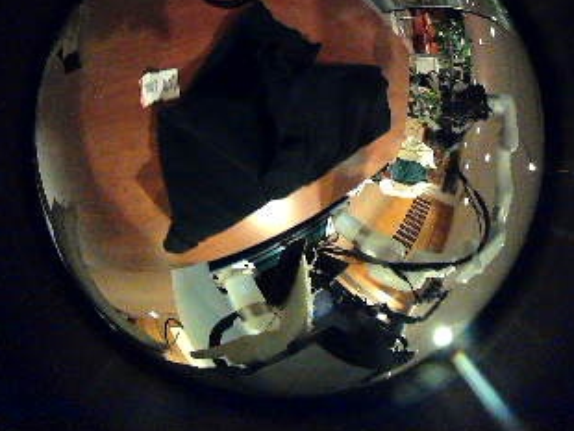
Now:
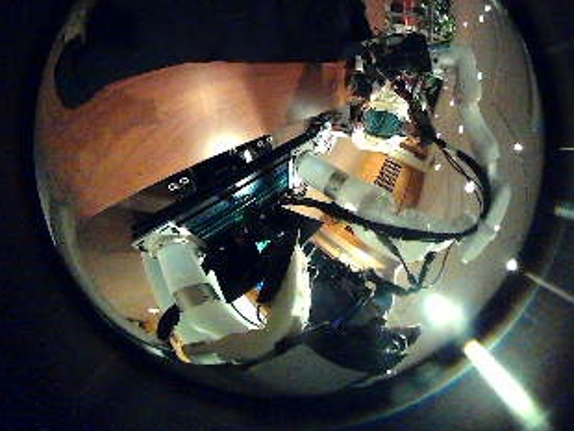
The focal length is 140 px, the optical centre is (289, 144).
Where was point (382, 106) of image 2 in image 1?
[407, 155]
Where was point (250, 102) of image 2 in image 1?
[315, 196]
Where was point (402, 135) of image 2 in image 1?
[427, 181]
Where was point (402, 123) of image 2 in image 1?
[426, 169]
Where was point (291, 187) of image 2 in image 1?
[327, 235]
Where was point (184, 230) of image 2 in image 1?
[251, 265]
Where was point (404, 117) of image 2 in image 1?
[428, 164]
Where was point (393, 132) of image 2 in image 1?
[418, 178]
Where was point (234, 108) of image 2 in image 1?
[307, 201]
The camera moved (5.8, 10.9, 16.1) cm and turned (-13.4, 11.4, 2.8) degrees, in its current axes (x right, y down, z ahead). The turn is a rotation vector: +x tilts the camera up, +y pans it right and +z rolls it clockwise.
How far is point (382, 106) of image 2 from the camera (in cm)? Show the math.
Same point in image 1: (407, 155)
Lens distortion: too large to triangulate
Depth by eye ≈ 99.0 cm
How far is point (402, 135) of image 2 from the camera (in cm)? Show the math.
Same point in image 1: (427, 181)
Lens distortion: too large to triangulate
Depth by eye ≈ 96.9 cm
